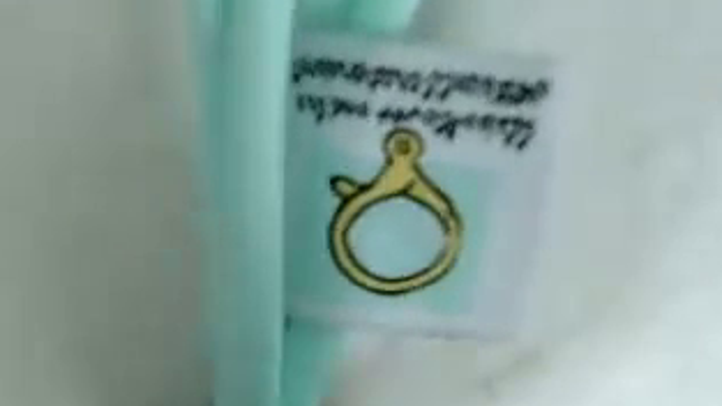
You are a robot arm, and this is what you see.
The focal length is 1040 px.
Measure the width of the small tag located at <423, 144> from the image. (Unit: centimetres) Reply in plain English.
For the small tag located at <423, 144>, the width is 3.2 centimetres.

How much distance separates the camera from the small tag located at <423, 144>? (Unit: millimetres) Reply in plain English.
The range from the camera to the small tag located at <423, 144> is 123 millimetres.

